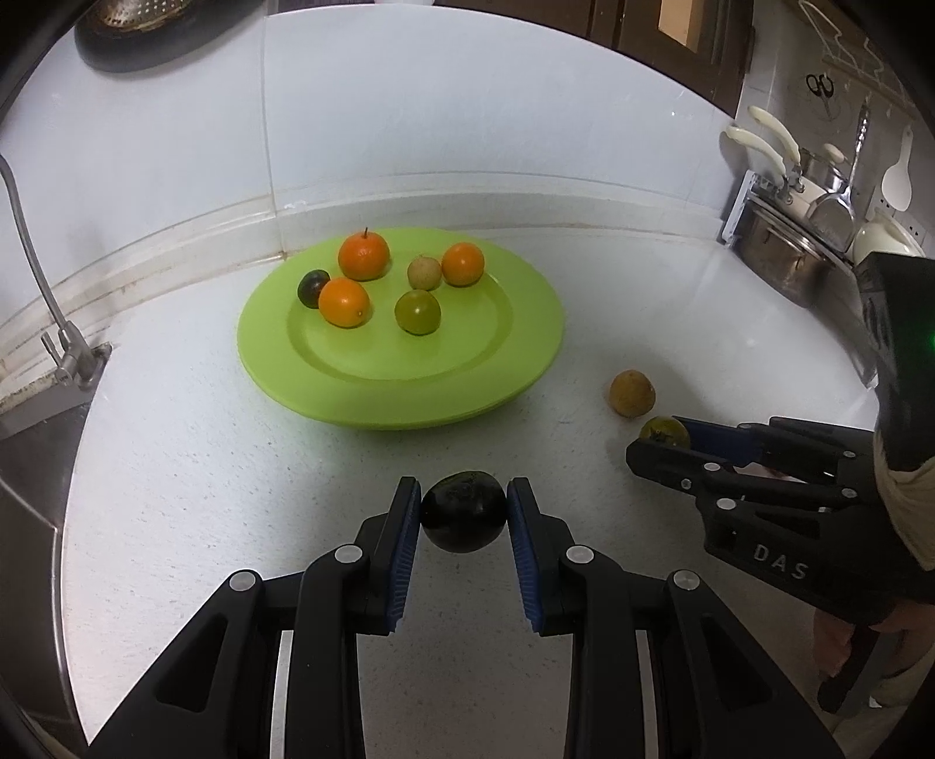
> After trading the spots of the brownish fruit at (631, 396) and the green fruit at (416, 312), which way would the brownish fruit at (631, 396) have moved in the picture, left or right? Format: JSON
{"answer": "left"}
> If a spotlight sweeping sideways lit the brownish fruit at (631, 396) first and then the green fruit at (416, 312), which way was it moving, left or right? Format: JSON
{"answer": "left"}
